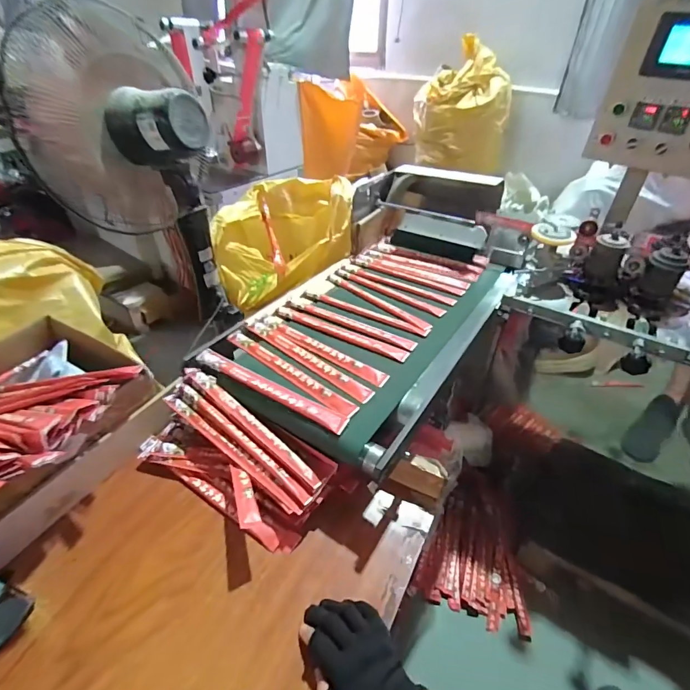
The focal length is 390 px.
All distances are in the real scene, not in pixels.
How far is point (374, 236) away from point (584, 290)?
53.3cm

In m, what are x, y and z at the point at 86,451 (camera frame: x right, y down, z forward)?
(-0.395, 0.163, 0.605)

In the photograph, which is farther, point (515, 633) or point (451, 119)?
point (451, 119)

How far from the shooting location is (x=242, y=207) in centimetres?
103.3

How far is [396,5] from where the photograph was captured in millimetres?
1967

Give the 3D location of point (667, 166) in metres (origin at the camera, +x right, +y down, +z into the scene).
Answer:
(0.708, -0.393, 0.828)

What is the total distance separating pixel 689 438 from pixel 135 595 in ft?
5.057

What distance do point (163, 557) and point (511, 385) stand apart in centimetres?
96.6

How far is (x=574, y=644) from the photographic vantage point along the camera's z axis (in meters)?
0.840

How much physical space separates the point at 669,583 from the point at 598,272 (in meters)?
0.766

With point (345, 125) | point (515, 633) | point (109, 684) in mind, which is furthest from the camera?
point (345, 125)

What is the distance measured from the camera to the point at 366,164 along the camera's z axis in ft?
7.032

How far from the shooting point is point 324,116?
5.072 feet

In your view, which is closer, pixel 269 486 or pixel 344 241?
pixel 269 486

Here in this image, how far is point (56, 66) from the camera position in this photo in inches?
64.89

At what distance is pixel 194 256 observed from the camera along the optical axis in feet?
2.786

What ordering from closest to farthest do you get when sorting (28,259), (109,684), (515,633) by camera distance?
1. (109,684)
2. (515,633)
3. (28,259)

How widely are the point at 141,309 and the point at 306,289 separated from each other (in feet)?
3.348

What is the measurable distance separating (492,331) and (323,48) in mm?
2108

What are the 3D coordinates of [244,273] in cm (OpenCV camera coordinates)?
(-24.7, -17.6, 96.7)

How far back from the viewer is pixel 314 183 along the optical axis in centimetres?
109.7

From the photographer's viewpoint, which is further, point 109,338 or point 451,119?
point 451,119

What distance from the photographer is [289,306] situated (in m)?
0.828
